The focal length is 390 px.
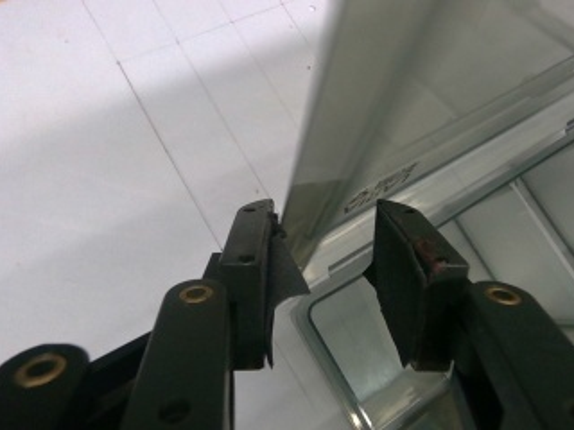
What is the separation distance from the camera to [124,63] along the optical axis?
0.182m

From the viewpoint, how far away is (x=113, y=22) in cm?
18.6

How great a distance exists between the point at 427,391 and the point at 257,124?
5.60 inches

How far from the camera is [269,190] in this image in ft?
0.586

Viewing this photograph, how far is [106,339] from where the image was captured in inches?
5.93

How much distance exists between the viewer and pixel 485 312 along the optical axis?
0.065 meters

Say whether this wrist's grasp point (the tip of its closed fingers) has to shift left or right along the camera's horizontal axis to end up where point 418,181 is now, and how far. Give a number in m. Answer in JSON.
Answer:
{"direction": "right", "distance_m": 0.054}

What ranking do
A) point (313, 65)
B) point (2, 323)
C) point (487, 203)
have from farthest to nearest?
point (313, 65), point (487, 203), point (2, 323)

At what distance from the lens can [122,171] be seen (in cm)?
16.9

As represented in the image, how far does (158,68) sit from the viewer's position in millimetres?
184

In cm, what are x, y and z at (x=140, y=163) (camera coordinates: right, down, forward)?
(-6.5, -2.3, 17.1)

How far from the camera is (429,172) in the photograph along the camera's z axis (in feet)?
0.630

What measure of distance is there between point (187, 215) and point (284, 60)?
0.094 m

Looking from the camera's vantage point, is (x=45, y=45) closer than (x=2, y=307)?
No

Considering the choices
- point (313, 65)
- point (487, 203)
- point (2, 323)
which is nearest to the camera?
point (2, 323)

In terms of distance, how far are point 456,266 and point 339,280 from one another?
51 mm

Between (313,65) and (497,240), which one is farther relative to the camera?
(313,65)

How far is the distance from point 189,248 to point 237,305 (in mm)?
94

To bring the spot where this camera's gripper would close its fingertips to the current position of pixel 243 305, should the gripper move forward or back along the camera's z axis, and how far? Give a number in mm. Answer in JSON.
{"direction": "back", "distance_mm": 35}

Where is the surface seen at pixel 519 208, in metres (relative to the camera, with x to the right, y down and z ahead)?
(0.092, -0.003, 0.153)

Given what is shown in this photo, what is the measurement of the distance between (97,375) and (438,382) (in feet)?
0.491

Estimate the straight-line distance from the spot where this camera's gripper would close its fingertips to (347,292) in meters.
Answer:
0.067

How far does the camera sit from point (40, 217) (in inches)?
6.21

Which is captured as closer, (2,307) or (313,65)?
(2,307)

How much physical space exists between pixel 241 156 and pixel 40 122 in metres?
0.088

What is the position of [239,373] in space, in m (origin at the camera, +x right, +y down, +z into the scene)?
(-0.019, 0.064, 0.156)

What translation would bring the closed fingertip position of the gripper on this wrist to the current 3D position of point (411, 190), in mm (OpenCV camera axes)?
(50, -18, 76)
